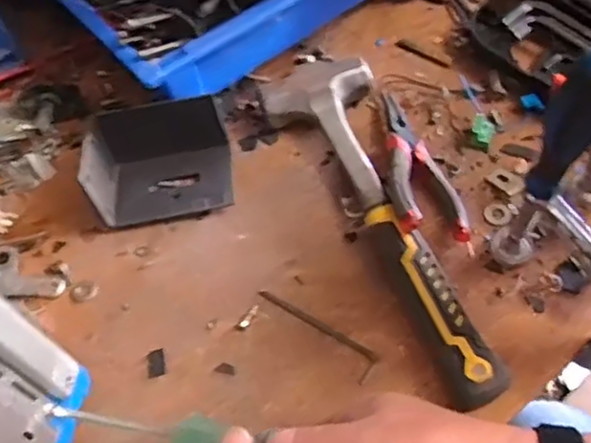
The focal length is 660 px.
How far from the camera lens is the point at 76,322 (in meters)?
0.479

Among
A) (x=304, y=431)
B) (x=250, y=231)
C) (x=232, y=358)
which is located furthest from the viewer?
(x=250, y=231)

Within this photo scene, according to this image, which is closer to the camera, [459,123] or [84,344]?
[84,344]

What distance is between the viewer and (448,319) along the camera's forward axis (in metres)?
0.422

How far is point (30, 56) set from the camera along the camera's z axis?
62.8cm

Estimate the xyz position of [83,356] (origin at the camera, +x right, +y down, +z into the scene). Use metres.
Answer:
(-0.138, 0.089, 0.462)

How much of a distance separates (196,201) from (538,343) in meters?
0.270

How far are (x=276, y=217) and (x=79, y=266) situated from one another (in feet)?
0.471

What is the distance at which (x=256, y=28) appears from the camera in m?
0.539

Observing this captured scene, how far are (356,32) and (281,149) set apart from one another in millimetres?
144

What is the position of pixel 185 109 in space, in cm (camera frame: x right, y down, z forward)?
(-8.2, -8.5, 52.0)

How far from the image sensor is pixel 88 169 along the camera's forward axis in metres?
0.486

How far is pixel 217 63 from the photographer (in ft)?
1.716

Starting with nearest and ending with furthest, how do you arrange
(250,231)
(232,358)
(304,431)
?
(304,431), (232,358), (250,231)

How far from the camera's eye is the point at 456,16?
23.70 inches

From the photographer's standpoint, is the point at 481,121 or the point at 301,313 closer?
the point at 301,313

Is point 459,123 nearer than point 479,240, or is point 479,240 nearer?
point 479,240

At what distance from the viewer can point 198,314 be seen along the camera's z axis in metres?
0.471

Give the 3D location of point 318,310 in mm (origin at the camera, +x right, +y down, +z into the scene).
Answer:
(17, 61, 460)

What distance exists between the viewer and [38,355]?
394 mm

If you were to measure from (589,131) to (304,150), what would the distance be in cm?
25.2

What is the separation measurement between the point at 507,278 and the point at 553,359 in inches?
2.54

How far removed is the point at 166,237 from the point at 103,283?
0.053 m
